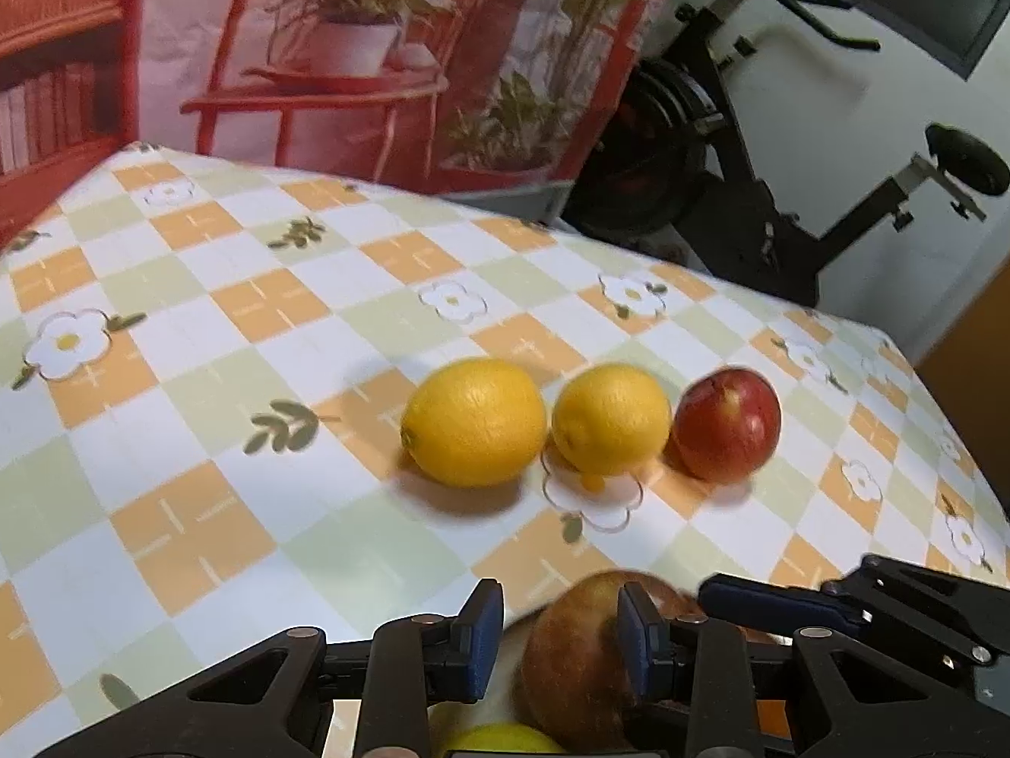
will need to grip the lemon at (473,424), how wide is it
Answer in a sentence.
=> The span of the lemon at (473,424) from edge to edge is 6.3 cm.
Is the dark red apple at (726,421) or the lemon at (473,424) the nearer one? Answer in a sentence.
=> Looking at the dark red apple at (726,421) and the lemon at (473,424), the camera sits closer to the lemon.
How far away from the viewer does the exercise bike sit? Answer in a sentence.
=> The distance between the lens and the exercise bike is 126.3 cm.
